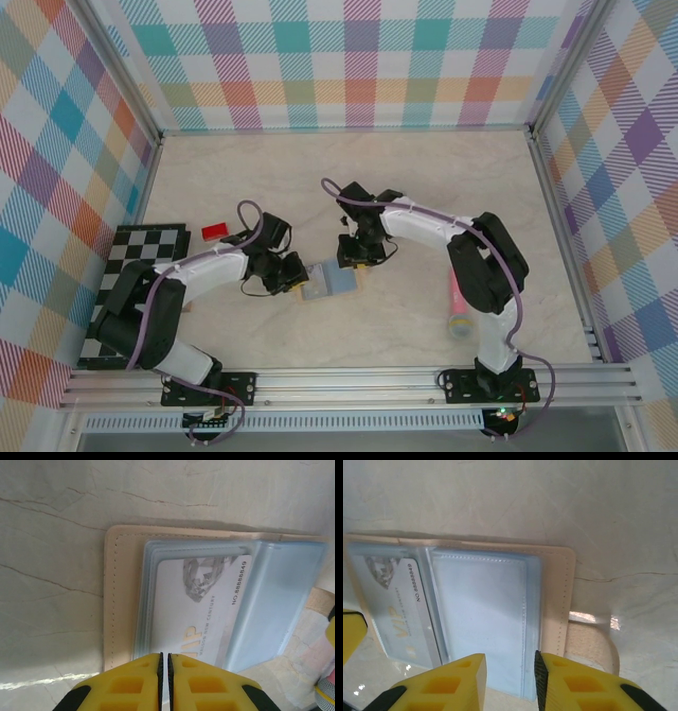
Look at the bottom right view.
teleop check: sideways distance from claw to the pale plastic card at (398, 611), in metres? I'd say 0.082 m left.
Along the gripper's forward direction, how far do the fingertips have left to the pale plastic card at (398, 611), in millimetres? The pale plastic card at (398, 611): 58 mm.
